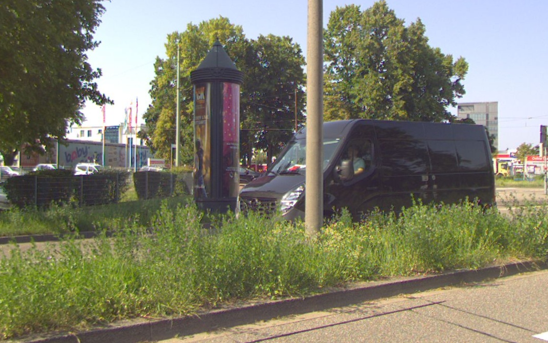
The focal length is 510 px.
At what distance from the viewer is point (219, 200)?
1543 centimetres

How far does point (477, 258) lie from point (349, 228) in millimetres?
1687

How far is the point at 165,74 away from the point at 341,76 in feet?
83.6

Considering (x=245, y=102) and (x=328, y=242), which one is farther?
(x=245, y=102)

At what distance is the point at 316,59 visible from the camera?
6.34m

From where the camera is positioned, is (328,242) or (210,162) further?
(210,162)

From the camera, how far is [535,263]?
754 cm

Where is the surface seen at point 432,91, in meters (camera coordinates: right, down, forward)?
(20.33, -9.84, 66.80)

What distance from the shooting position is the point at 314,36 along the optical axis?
6.24 m

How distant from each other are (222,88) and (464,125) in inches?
2529

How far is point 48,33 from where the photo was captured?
13971 millimetres

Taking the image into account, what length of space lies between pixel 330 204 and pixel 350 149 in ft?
11.9

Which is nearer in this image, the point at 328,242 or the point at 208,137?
the point at 328,242

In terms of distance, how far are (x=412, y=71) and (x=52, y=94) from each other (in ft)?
185

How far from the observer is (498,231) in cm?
782

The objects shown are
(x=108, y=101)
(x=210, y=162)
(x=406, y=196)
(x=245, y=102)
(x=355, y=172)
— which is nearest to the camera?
(x=406, y=196)

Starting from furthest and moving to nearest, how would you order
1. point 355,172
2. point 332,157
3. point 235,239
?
point 332,157 → point 355,172 → point 235,239

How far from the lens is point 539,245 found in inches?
309

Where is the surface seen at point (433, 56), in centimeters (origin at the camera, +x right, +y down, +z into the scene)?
(2144, -1500, 6997)

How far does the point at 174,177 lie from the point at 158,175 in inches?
79.5

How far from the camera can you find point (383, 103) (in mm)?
67975

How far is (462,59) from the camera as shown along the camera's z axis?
229 ft

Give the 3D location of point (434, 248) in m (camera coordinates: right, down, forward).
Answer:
(2.08, 0.96, 6.80)
